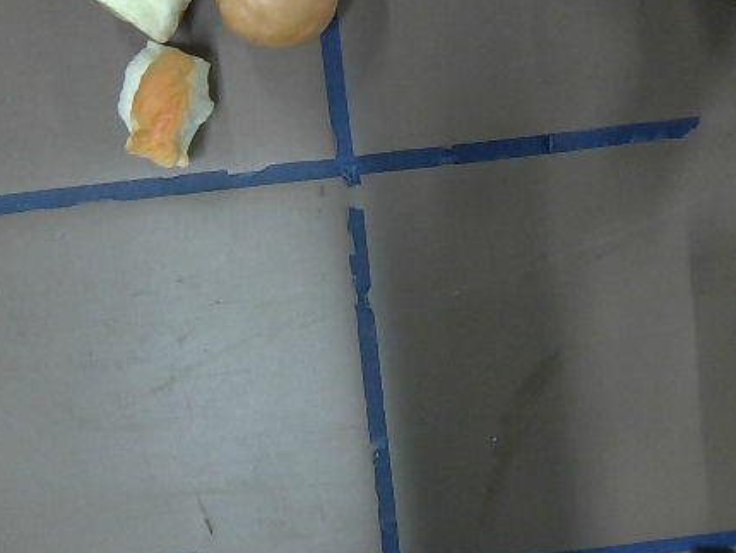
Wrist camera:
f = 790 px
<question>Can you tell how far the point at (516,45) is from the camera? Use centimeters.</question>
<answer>approx. 40.4 cm</answer>
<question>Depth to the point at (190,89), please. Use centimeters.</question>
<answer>approx. 37.6 cm</answer>
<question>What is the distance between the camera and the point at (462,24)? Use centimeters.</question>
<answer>approx. 40.2 cm</answer>
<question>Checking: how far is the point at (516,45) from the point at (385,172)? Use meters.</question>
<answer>approx. 0.092 m</answer>
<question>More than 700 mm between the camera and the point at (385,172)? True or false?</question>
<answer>false</answer>
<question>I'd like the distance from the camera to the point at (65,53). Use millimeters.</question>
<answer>approx. 403 mm</answer>
